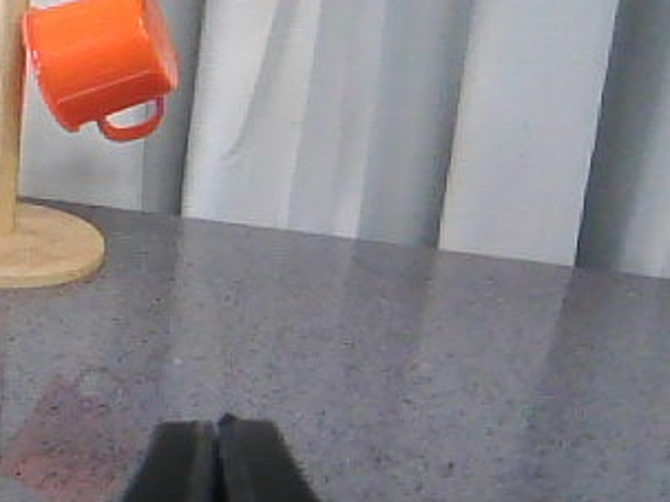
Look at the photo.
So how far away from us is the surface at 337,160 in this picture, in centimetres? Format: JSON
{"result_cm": 76.8}
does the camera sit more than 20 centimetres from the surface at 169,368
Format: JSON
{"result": true}
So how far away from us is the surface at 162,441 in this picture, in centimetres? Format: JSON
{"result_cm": 11.0}
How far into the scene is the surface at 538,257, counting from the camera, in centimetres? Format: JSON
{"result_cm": 78.7}
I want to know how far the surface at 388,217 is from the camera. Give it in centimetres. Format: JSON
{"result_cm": 79.1}
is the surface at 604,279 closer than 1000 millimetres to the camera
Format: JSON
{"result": true}
